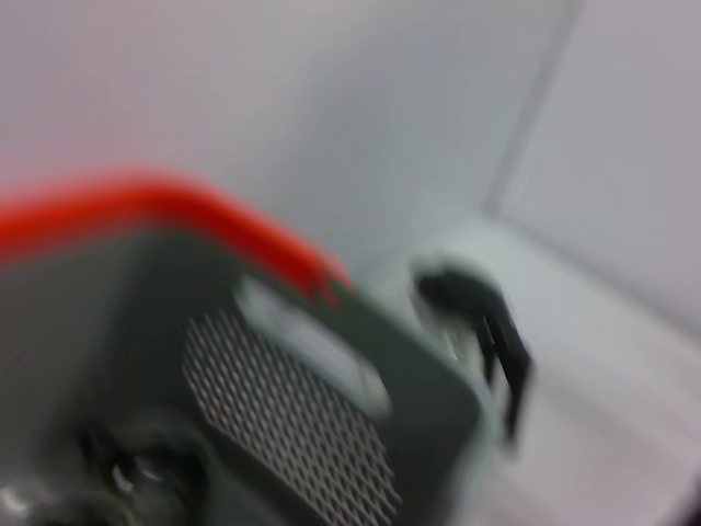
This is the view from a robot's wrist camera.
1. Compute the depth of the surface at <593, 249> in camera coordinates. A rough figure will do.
876 mm, roughly.
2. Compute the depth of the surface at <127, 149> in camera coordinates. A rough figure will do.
385 mm, roughly.
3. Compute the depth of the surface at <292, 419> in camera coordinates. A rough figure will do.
432 mm, roughly.
